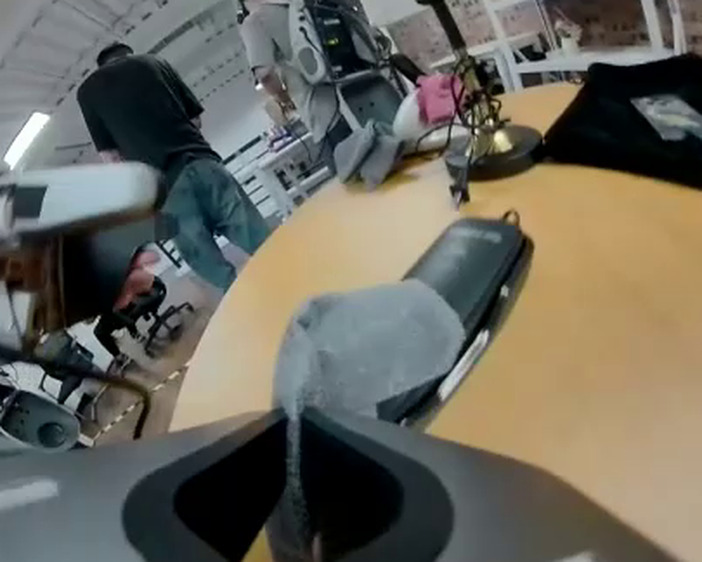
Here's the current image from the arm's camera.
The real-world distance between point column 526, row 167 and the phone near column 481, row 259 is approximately 224 mm.
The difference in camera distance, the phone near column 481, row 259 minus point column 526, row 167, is -135 mm.
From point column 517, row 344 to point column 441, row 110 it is 428 mm.
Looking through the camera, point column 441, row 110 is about 413 mm away.
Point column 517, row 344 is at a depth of 152 mm.
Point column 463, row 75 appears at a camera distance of 261 mm.
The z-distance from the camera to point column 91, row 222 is 86 mm.
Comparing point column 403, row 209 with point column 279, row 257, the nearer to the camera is point column 403, row 209.
